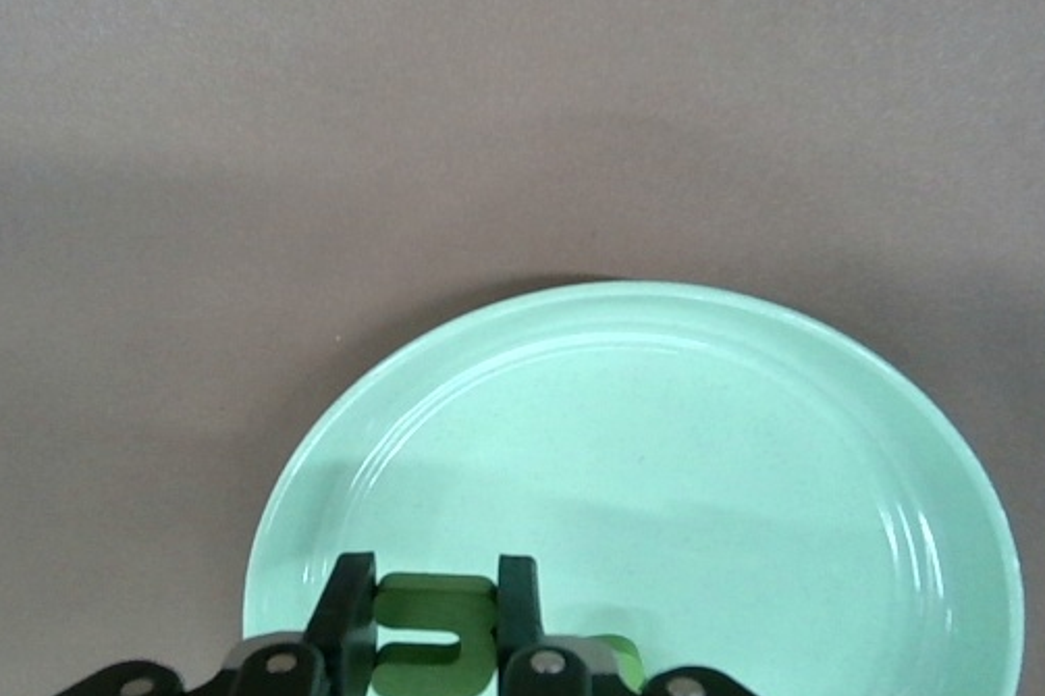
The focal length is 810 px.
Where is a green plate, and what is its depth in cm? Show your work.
Position in the image: (734, 493)
Opposite edges: (322, 418), (1021, 603)
Apparent span = √((1021 − 322)² + (603 − 418)²) = 723 px
Actual span ≈ 17.6 cm
Depth = focal length × actual span / apparent span = 810 × 17.6 / 723 = 19.7 cm
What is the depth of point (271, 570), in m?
0.210
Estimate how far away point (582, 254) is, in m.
0.211
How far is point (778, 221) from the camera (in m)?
0.205
